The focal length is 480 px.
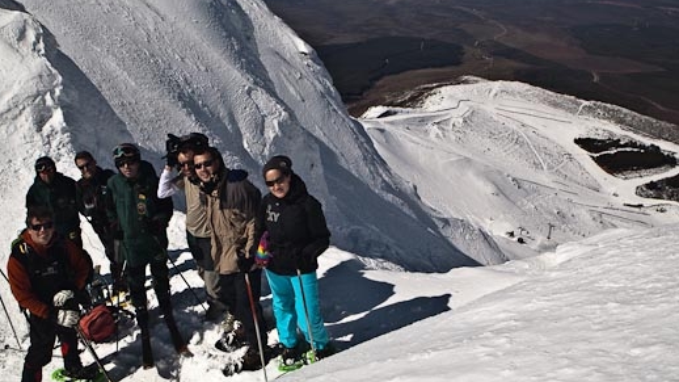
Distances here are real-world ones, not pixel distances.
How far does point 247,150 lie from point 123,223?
8.14 metres

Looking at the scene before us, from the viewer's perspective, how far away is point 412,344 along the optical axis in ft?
13.6

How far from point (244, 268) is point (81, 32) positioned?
978 cm

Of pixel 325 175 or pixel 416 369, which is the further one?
pixel 325 175

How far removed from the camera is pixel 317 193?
14123mm

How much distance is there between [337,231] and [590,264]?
27.7ft

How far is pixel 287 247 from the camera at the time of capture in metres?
4.68

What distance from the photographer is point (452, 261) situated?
17.3 meters

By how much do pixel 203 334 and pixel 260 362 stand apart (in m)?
0.95

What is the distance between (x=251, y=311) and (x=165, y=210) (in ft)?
4.91

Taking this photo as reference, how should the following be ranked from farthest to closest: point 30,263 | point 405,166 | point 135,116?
point 405,166 → point 135,116 → point 30,263

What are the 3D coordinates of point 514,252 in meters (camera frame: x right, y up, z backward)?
(8.45, -2.98, -23.15)

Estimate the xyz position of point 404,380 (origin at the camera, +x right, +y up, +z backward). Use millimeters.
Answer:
(443, -1288, -3270)

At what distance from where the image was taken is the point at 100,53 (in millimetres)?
11652

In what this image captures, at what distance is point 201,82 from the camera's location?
13.6m

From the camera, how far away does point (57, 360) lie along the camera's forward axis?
554 cm

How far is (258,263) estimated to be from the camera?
15.6 ft

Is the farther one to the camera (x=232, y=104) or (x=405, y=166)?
(x=405, y=166)

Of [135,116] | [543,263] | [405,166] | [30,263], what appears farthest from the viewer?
[405,166]

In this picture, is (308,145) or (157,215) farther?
(308,145)

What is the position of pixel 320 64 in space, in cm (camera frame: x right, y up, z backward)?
(-83, 552, -2136)

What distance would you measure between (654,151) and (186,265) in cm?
4709

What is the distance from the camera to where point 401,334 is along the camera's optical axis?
4.80 m
